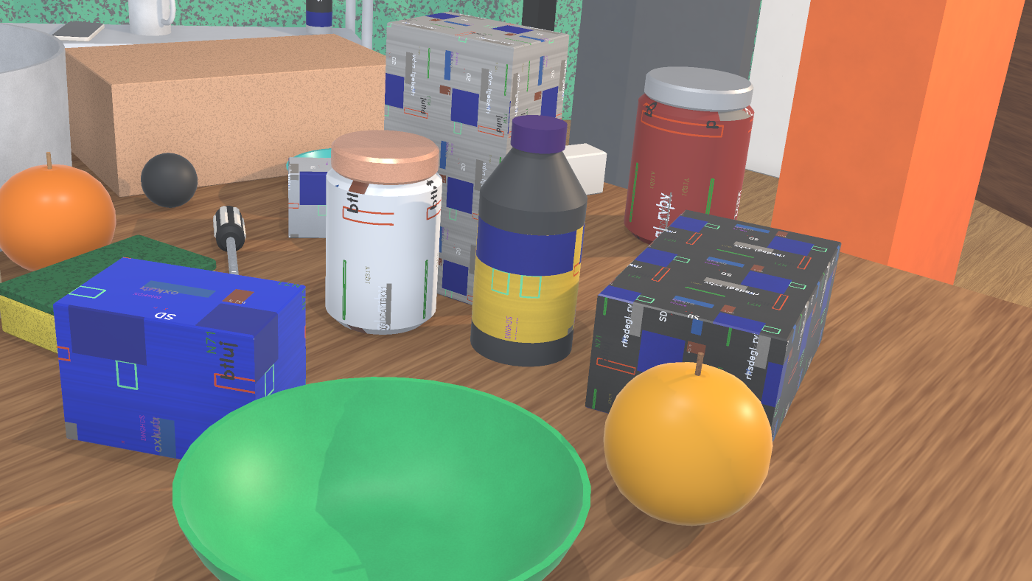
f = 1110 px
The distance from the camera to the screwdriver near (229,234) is 28.9 in.
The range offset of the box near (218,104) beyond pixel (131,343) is 13.8 in.
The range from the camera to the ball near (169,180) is 31.1 in.
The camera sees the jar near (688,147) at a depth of 30.4 in.
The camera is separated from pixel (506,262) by 23.7 in.
